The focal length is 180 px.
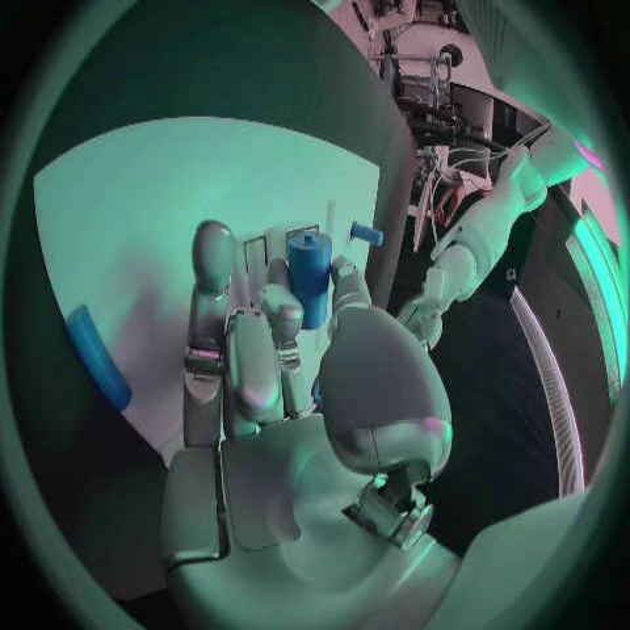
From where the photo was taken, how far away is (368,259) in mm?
344

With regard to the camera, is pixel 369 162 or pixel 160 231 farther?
pixel 369 162

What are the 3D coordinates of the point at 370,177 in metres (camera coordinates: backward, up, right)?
(-0.244, 0.178, 0.097)

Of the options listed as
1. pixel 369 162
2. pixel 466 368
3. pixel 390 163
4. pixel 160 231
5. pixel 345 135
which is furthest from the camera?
pixel 466 368

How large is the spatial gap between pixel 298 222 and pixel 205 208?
0.282 ft

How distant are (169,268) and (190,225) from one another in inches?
0.94

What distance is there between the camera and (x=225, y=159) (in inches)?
3.39

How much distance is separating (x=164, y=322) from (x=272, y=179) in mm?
110

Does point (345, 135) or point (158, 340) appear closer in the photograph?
point (158, 340)

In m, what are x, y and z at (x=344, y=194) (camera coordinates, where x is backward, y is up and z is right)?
(-0.199, 0.120, 0.042)

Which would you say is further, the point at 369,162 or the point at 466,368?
the point at 466,368

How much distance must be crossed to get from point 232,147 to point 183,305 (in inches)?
3.41

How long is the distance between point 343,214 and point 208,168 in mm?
168

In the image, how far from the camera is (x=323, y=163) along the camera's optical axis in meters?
0.15

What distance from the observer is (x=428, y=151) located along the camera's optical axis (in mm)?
865

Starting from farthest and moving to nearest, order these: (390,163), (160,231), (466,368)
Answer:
(466,368), (390,163), (160,231)

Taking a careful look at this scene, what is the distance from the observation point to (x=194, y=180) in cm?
7.7

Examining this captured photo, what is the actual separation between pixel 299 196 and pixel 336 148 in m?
0.07

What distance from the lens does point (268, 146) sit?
105 mm

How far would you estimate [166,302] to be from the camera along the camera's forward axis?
8.6cm

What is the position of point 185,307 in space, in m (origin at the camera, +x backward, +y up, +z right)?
(-0.097, 0.004, -0.081)

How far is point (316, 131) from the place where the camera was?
0.13 m

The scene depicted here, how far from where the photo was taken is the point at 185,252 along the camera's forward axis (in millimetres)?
88
